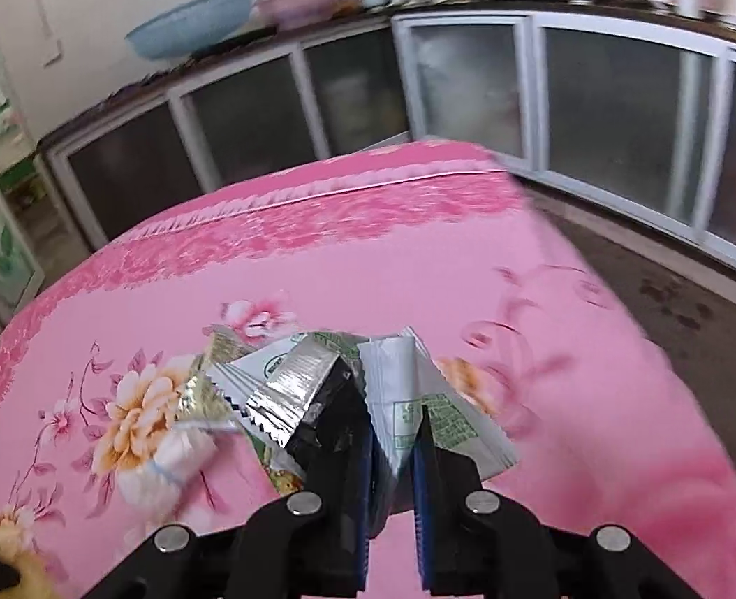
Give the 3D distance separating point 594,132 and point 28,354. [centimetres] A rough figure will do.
The vector from point 594,132 to point 28,354 has a length of 141 centimetres.
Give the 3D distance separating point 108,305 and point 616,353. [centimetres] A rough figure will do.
The vector from point 108,305 to point 616,353 has a length of 58 centimetres.
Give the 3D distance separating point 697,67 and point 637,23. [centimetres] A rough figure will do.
The vector from point 697,67 to point 637,23 has a length of 19 centimetres.
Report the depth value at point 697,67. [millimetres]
The range from the camera to point 697,67 is 685 millimetres.
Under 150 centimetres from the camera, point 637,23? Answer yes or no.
Yes.
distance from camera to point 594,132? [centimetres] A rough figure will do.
Relative to the camera, point 594,132 sits at a depth of 107 centimetres.
